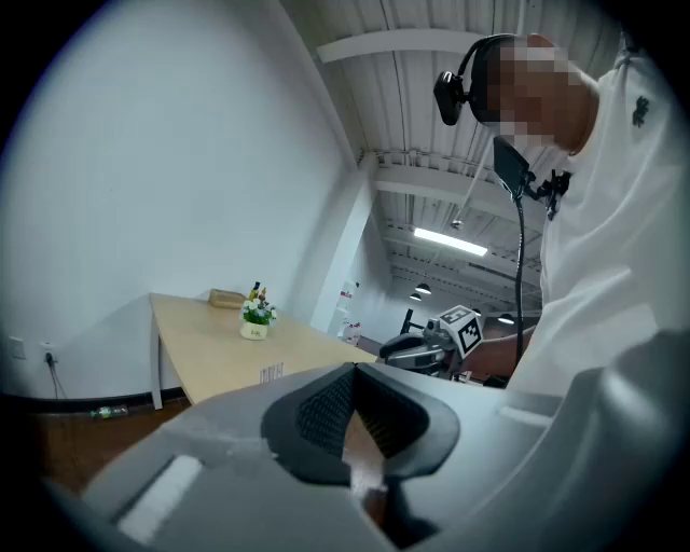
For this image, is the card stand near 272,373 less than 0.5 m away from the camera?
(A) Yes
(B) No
(A)

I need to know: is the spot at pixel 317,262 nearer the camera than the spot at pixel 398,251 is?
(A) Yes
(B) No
(A)

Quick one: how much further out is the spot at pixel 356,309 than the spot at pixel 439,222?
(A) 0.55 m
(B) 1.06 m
(B)

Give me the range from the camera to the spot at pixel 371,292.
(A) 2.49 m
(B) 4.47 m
(B)

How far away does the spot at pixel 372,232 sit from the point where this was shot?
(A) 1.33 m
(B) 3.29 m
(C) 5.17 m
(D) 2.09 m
(B)

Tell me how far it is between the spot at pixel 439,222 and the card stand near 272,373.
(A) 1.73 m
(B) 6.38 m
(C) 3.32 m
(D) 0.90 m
(C)

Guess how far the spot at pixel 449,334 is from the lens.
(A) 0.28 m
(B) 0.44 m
(A)

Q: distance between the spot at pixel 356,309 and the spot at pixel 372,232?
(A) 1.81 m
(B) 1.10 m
(A)

